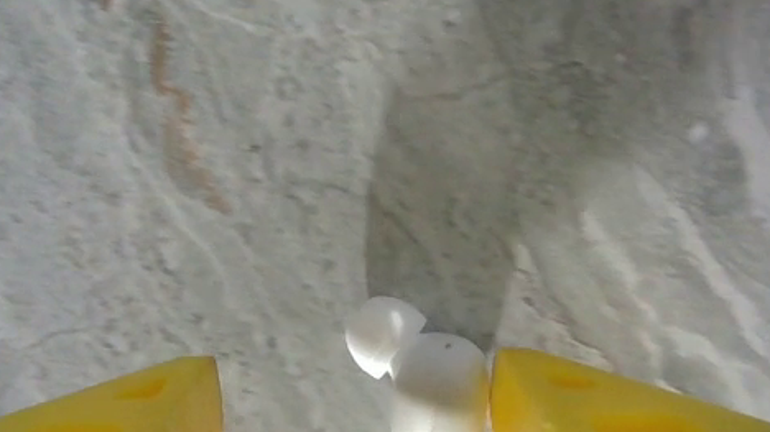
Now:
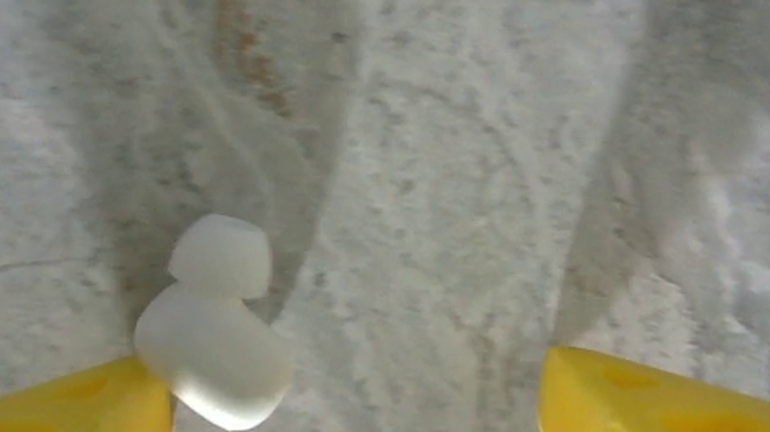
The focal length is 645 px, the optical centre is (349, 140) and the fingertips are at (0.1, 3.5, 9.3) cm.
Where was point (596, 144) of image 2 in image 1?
[488, 220]
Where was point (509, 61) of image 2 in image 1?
[395, 155]
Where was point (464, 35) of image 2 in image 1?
[354, 137]
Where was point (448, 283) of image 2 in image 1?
[377, 347]
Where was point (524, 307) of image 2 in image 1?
[448, 369]
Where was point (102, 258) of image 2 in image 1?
[114, 326]
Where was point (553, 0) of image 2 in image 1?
[424, 100]
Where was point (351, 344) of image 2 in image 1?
[306, 398]
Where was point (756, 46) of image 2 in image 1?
[629, 119]
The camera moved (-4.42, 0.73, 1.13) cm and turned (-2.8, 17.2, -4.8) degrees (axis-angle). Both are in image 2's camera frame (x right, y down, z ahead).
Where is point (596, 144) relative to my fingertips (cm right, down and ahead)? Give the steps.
Match in image 1: (488, 220)
Lens distortion: small
With the camera's turn undone = (488, 220) rotated by (2.8, -17.2, 4.8) degrees = (286, 190)
Disparity in x = 286 - 596 = -310 px
Pixels from centre = 286 - 349 = -63 px
Depth = (focal length * move right - pixels from centre * move ahead) / disparity = (645 * (-4.42) - (-63) * 1.13) / (-310) = (-2850.9 - (-71.19)) / (-310) = -2779.71 / (-310) = 9.0 cm
Right of the camera = (x - centre x) * depth / focal length = (596 - 349) * 9.0 / 645 = 3.4 cm
Down from the camera = (y - centre y) * depth / focal length = (144 - 140) * 9.0 / 645 = 0.1 cm
From the fingertips = (right, down, depth) - fingertips = (3.4, 0.1, 9.0) - (0.1, 3.5, 9.3) = (3.3, -3.4, -0.3) cm
Would the fingertips close on that exact spot? no
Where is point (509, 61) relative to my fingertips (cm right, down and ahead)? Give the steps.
Match in image 1: (395, 155)
Lens distortion: small
With the camera's turn undone = (395, 155) rotated by (2.8, -17.2, 4.8) degrees = (199, 119)
Disparity in x = 199 - 509 = -310 px
Pixels from centre = 199 - 349 = -150 px
Depth = (focal length * move right - pixels from centre * move ahead) / disparity = (645 * (-4.42) - (-150) * 1.13) / (-310) = (-2850.9 - (-169.5)) / (-310) = -2681.4 / (-310) = 8.6 cm
Right of the camera = (x - centre x) * depth / focal length = (509 - 349) * 8.6 / 645 = 2.1 cm
Down from the camera = (y - centre y) * depth / focal length = (61 - 140) * 8.6 / 645 = -1.1 cm
From the fingertips = (right, down, depth) - fingertips = (2.1, -1.1, 8.6) - (0.1, 3.5, 9.3) = (2.0, -4.6, -0.7) cm
Would the fingertips close on that exact spot? no
